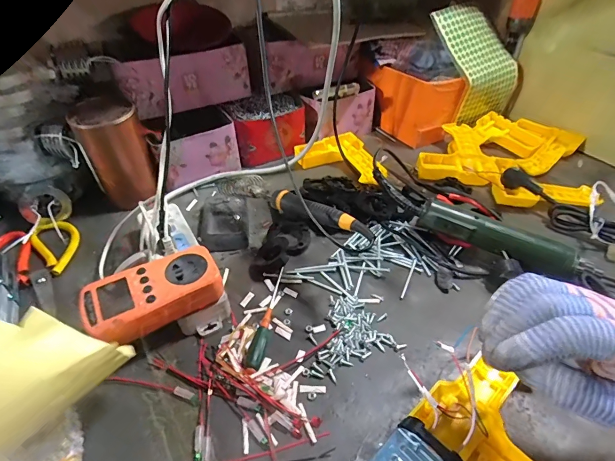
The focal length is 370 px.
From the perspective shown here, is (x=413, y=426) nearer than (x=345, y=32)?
Yes

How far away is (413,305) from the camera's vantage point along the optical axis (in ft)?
1.42

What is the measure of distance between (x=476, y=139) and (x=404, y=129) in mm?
131

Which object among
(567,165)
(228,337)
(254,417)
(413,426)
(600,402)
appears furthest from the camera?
(567,165)

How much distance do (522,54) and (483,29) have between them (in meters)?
0.11

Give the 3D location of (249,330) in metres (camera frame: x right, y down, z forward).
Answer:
(-0.061, 0.107, 0.396)

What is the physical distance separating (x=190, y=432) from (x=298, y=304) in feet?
0.54

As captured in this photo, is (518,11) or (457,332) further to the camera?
(518,11)

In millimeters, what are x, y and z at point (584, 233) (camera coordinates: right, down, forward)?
(385, 4, 519)

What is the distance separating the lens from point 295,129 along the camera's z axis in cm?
65.3

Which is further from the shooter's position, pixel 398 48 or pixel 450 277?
pixel 398 48

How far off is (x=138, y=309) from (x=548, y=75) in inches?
31.83

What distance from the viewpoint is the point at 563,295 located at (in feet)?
0.77

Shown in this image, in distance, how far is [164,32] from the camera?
0.38m

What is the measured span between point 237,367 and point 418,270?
247 mm

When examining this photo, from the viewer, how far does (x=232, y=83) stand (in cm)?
62.4

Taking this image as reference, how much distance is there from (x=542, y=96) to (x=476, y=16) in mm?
211

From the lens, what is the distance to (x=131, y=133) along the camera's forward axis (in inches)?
20.34

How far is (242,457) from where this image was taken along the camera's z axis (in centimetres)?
31.1

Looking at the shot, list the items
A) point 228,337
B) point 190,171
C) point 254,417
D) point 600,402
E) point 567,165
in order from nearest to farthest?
point 600,402 → point 254,417 → point 228,337 → point 190,171 → point 567,165

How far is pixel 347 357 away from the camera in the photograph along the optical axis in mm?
379

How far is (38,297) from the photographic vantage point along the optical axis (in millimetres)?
425

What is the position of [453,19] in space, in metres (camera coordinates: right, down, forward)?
(0.259, -0.373, 0.661)
